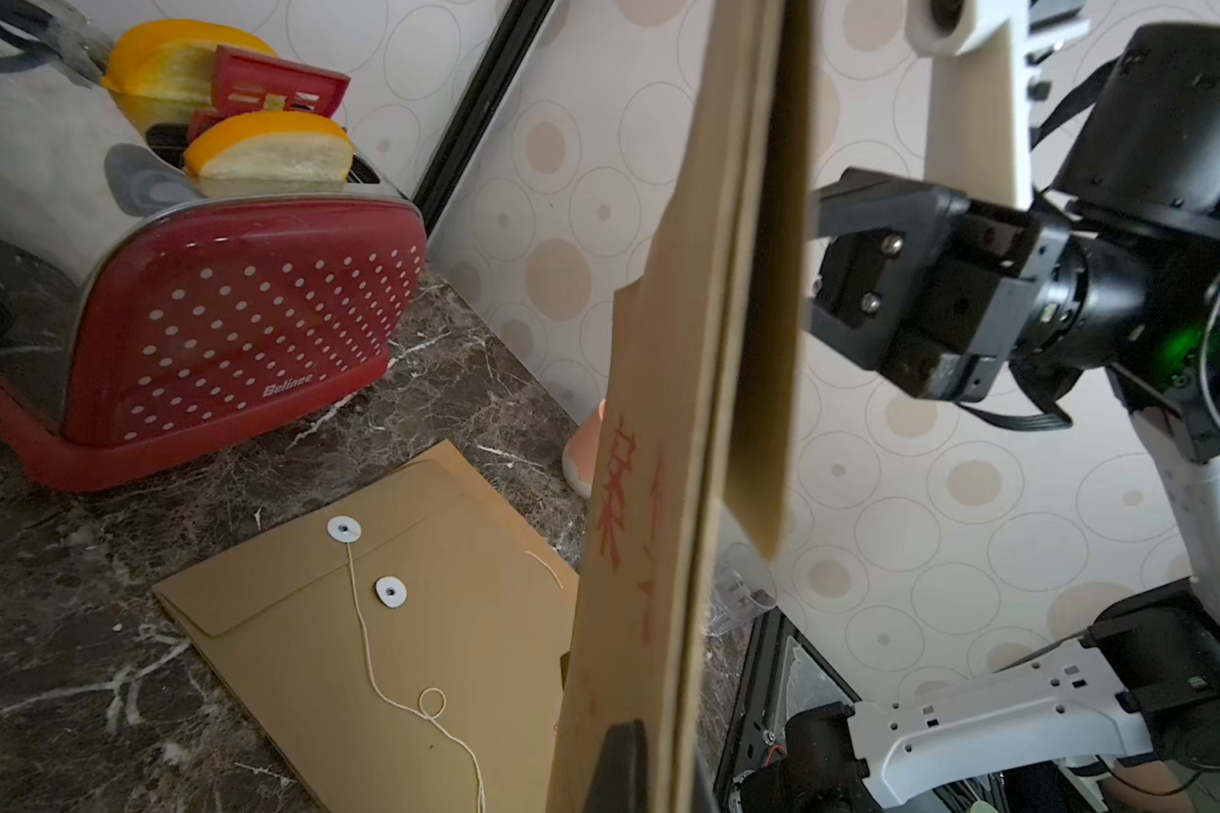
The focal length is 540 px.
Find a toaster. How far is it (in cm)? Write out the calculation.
Pixel: (148, 312)
Edges: (56, 488), (187, 117)
Apparent size = sqrt((187 - 56)^2 + (488 - 117)^2) = 393 px
True size ≈ 21.6 cm
Distance from the camera = focal length * true size / apparent size = 540 * 21.6 / 393 = 29.7 cm
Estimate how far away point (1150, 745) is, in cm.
37.2
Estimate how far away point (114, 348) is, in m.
0.283
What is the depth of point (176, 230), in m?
0.273
